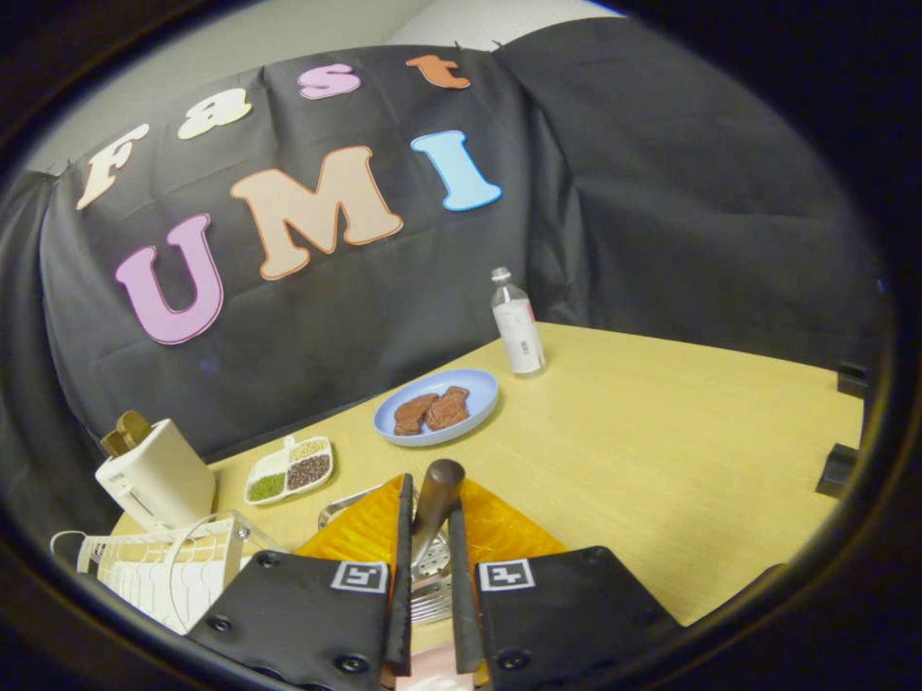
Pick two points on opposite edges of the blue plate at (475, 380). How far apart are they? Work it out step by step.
Actual size: about 20.6 cm
Edges: (376, 429), (498, 388)
Size in pixels = sqrt((498 - 376)^2 + (429 - 388)^2) = 129 px
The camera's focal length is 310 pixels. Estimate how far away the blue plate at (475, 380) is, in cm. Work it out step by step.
Distance = focal length * actual size / size in pixels = 310 * 20.6 / 129 = 49.5 cm
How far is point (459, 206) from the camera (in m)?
0.756
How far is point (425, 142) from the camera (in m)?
0.686
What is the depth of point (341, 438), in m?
0.527
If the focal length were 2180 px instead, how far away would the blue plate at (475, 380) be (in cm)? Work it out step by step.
Distance = focal length * actual size / size in pixels = 2180 * 20.6 / 129 = 348.1 cm
